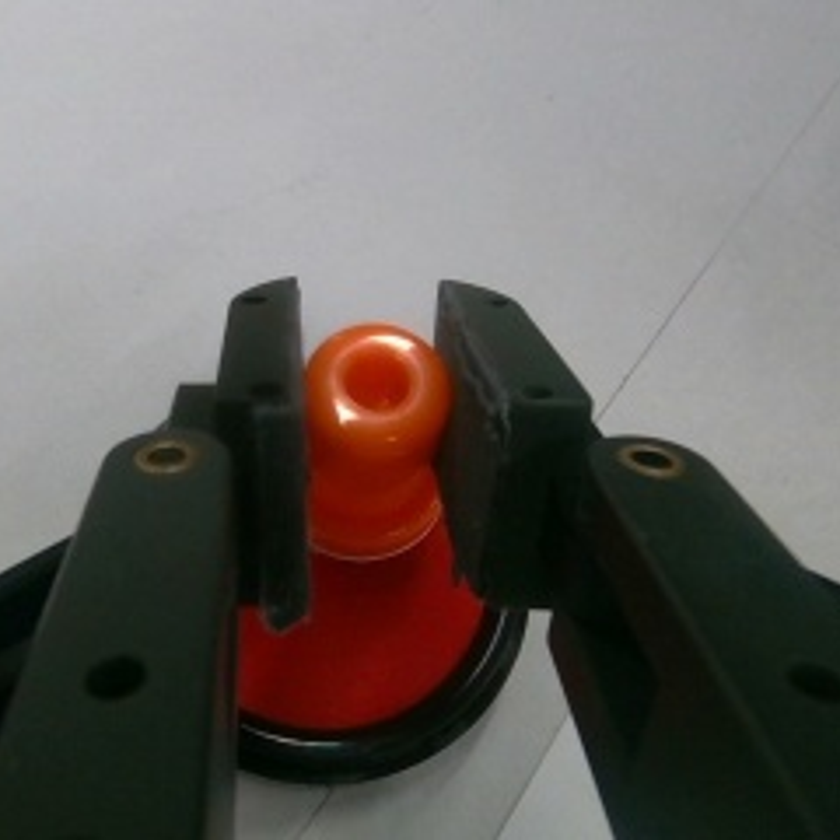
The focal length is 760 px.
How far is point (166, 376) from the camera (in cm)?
14.9
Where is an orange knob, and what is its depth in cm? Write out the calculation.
Pixel: (372, 376)
Opposite edges: (378, 327), (378, 558)
Size in the image = 558 - 327 = 231 px
Physical size ≈ 3.1 cm
Depth = focal length × physical size / size in the image = 760 × 3.1 / 231 = 10.2 cm
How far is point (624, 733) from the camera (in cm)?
6.3
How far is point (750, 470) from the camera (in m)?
0.153
